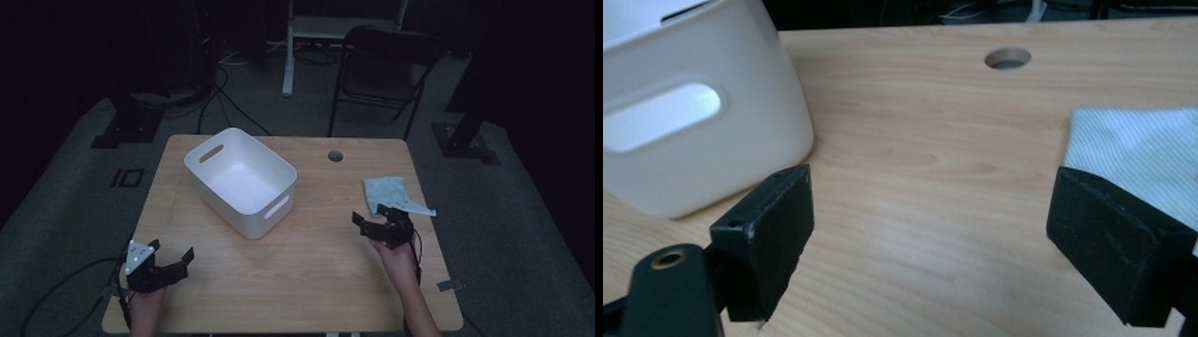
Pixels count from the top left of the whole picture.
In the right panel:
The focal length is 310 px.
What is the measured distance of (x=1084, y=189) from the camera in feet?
0.259

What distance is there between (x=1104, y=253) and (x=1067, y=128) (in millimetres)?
206

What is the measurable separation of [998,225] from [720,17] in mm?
225

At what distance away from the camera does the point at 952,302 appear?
179 millimetres

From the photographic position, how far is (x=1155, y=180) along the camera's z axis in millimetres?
194

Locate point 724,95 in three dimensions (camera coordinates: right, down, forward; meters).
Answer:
(-0.126, -0.053, 0.218)

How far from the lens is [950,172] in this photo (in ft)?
0.809

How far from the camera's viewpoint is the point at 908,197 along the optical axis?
239 millimetres

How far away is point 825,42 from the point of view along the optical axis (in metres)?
0.494

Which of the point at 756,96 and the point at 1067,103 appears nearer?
the point at 756,96

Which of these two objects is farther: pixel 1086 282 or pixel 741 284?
pixel 1086 282

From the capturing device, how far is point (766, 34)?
0.226 metres

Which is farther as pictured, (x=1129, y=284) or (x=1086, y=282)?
(x=1086, y=282)

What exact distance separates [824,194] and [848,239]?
54 millimetres

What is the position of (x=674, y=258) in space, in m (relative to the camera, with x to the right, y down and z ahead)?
(-0.046, 0.019, 0.062)

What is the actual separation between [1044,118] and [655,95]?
295mm

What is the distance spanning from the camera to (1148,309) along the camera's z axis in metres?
0.065
